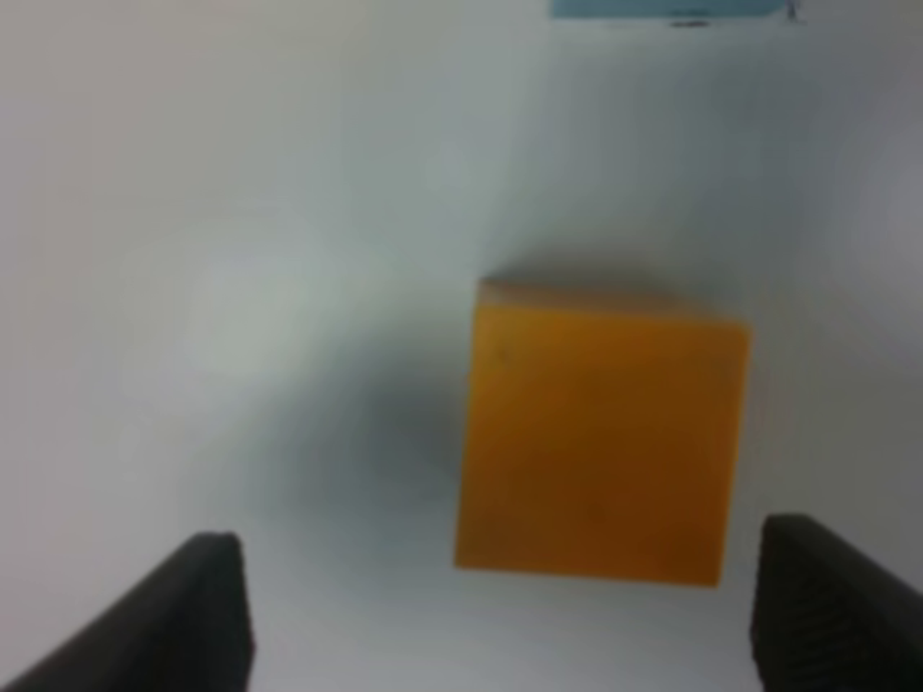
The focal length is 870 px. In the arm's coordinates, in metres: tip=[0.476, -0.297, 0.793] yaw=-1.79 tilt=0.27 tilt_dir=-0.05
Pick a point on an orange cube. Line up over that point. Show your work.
Orange cube: at (599, 440)
Spot straight below the gripper: (492, 545)
Error right in the image ~ 0.016 m
Error up in the image ~ 0.016 m
Image right, in the arm's axes = (cos(yaw), sin(yaw)) = (cos(-1.79), sin(-1.79)) = (-0.217, -0.976)
Image up, in the arm's axes = (-sin(yaw), cos(yaw)) = (0.976, -0.217)
Move = error right * image right + error up * image up = 0.016 * (-0.217, -0.976) + 0.016 * (0.976, -0.217) = (0.012, -0.019) m
New position = tip + move = (0.476, -0.297) + (0.012, -0.019) = (0.488, -0.316) m
Length of the move = sqrt(0.012**2 + (-0.019)**2) = 0.022 m
Already lined up (within 0.02 m)? 0.022 >= 0.02, so no
